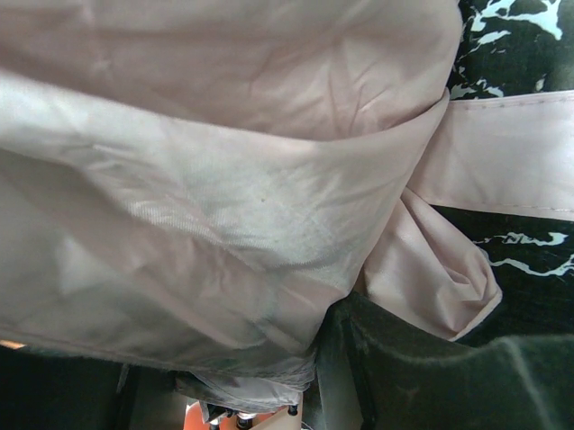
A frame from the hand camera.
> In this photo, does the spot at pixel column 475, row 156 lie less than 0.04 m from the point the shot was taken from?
No
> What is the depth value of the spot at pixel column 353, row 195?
Approximately 0.094 m
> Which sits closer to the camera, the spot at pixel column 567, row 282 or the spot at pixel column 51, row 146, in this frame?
The spot at pixel column 51, row 146
